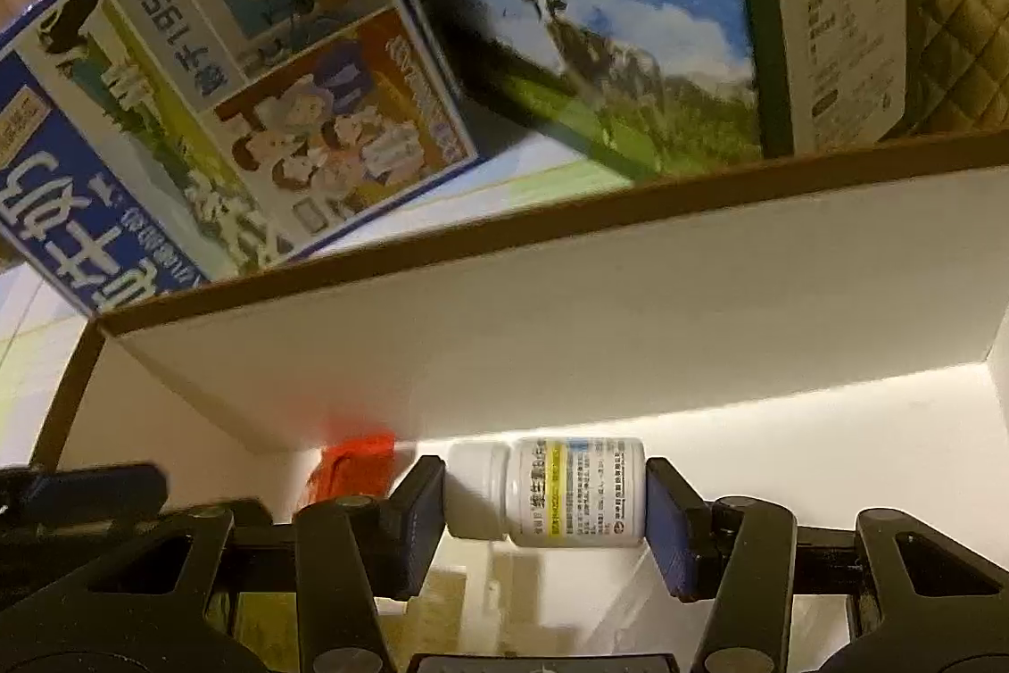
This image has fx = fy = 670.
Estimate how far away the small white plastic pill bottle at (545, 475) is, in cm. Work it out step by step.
Physical size ~ 2.3 cm
Opposite edges: (545, 436), (545, 546)
Size in pixels = 546 - 436 = 110 px
Depth = focal length * physical size / size in pixels = 670 * 2.3 / 110 = 14.0 cm
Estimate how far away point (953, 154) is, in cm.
14.8
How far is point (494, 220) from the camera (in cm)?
18.2
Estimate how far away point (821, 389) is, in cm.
24.0
